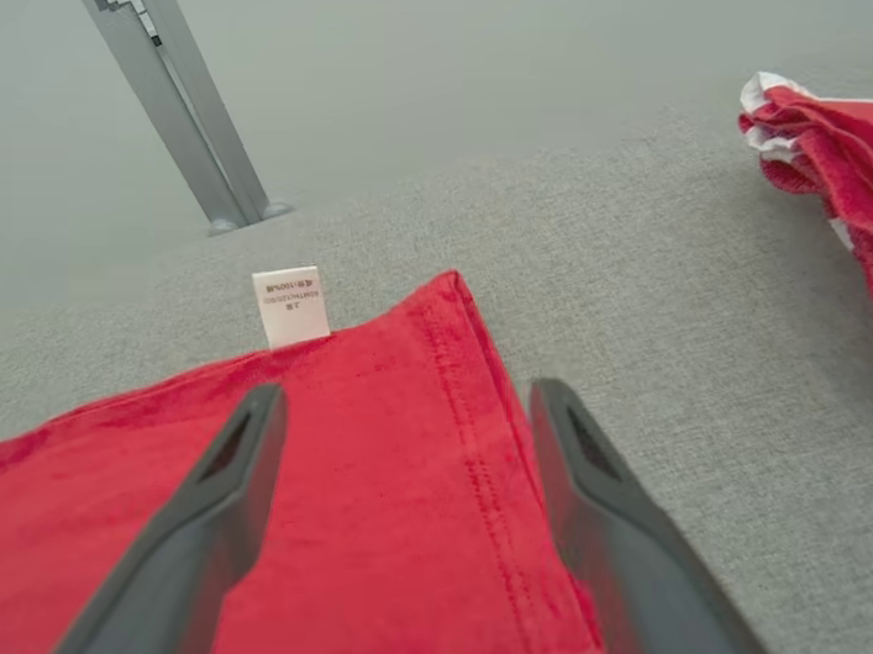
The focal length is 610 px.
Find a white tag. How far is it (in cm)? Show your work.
Location: (288, 289)
Edges: (284, 271), (299, 341)
Span in the image = sqrt((299 - 284)^2 + (341 - 271)^2) = 72 px
Real span: about 3.1 cm
Distance from the camera = focal length * real span / span in the image = 610 * 3.1 / 72 = 26.3 cm
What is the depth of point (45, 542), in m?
0.23
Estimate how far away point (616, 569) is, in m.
0.07
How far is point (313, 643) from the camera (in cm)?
17.6
